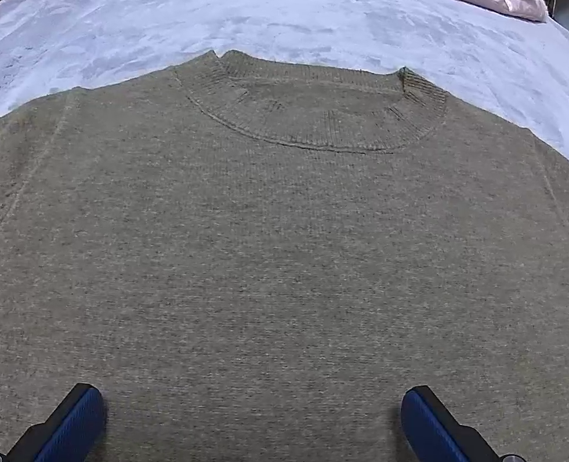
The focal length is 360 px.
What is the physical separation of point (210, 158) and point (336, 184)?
6.4cm

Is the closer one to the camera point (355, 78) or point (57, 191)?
point (57, 191)

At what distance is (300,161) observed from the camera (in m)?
0.181

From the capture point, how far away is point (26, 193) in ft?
0.499

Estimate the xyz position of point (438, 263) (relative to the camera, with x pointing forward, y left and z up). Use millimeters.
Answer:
(155, -71, -13)

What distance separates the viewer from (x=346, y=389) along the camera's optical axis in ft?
0.382

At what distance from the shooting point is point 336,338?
0.419 ft

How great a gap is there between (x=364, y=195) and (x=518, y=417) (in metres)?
0.127

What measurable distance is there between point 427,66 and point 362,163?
0.154 metres

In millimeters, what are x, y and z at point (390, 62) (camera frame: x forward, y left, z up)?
(257, -86, 137)

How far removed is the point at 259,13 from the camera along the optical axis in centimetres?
28.7

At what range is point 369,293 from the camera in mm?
142

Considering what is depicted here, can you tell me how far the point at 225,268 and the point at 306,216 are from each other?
0.145 feet

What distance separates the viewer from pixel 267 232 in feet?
0.505

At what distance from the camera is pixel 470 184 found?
187 millimetres

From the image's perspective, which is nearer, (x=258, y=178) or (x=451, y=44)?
(x=258, y=178)
